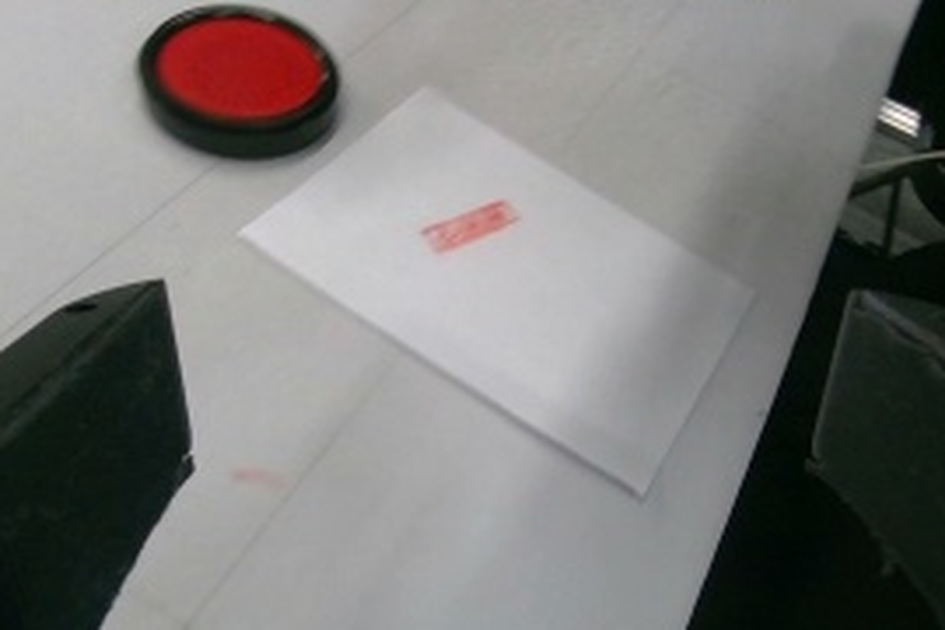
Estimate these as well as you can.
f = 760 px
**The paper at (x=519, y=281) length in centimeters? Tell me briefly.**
About 14.7cm, I think.

